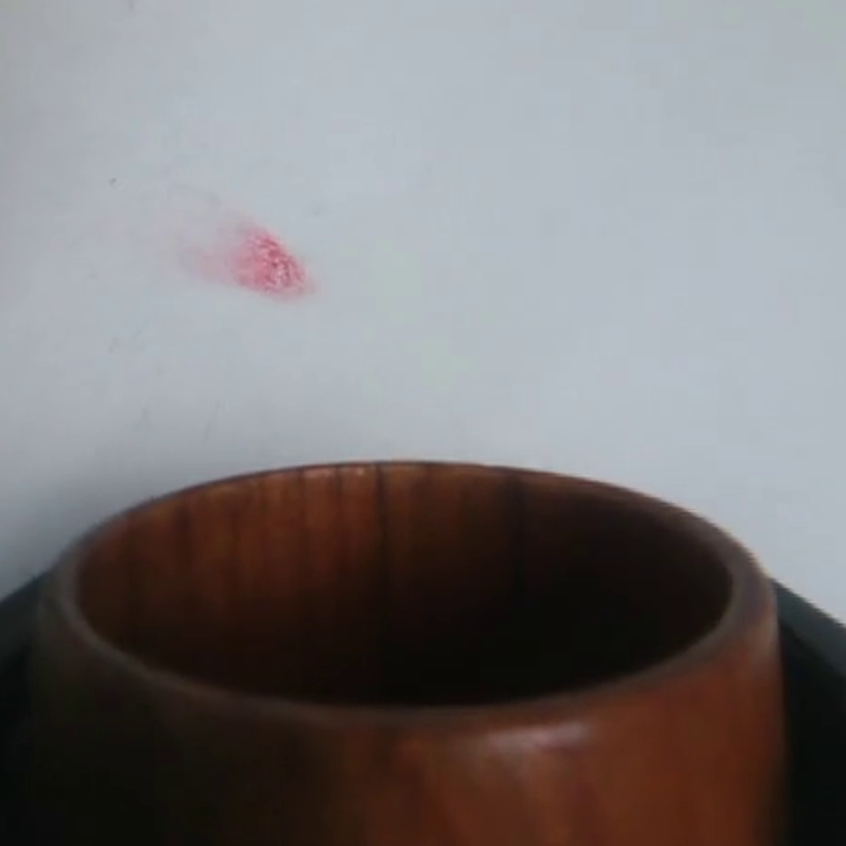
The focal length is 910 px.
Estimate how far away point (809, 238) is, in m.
0.173
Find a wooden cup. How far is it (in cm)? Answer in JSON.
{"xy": [410, 780], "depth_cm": 6.3}
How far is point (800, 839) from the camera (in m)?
0.088
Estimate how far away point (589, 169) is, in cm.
18.0
